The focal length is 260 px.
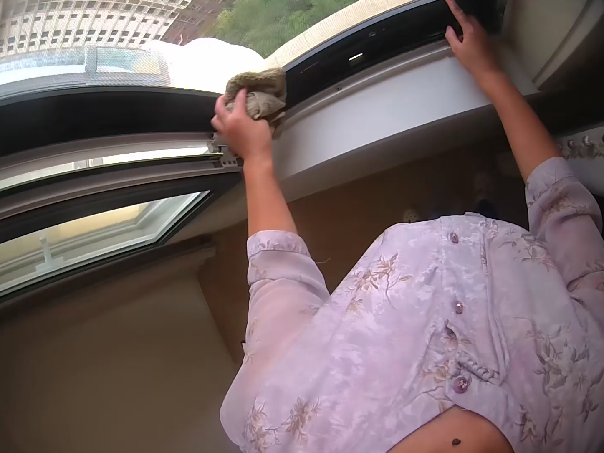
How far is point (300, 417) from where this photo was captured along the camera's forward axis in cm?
15.7

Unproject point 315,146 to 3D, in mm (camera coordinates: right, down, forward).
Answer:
(29, -159, 498)

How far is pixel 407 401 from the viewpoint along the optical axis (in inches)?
5.27

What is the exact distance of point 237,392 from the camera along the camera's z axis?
19.1 cm

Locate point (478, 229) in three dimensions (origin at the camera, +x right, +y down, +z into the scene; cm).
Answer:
(18.7, 0.0, 22.8)

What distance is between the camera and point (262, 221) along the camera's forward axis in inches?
15.80

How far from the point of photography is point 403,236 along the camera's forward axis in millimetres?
265

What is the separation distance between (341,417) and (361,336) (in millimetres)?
71

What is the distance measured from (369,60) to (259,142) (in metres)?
0.254

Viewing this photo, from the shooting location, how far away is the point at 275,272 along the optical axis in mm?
368

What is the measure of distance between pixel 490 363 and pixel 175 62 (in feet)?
7.086

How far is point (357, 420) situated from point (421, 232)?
19.4 centimetres

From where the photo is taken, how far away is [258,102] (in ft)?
1.309

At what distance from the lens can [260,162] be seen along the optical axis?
15.34 inches

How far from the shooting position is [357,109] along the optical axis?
433mm

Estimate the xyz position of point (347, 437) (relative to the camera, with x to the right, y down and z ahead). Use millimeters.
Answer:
(34, 142, 131)

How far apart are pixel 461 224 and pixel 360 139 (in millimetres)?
269
